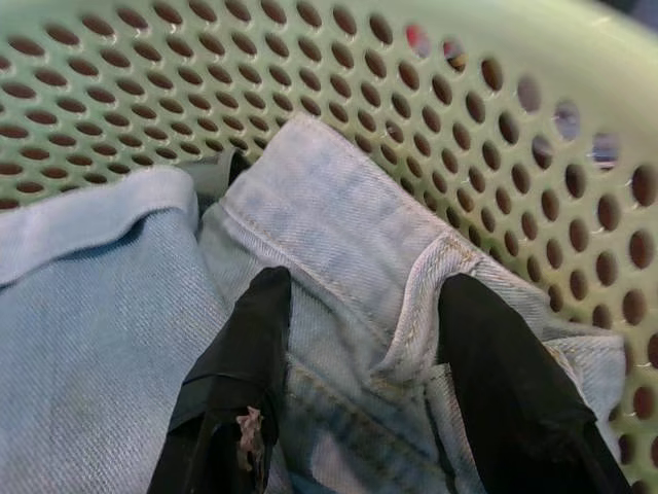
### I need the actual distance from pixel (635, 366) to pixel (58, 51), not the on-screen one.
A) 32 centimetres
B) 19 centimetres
B

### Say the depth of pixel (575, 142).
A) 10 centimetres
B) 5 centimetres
A

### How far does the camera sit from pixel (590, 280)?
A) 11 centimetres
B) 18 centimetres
A

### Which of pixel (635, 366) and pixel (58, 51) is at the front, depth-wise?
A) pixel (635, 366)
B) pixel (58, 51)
A

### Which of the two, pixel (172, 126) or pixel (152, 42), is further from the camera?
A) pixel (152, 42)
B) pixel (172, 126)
B

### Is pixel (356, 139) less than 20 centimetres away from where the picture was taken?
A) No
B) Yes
B

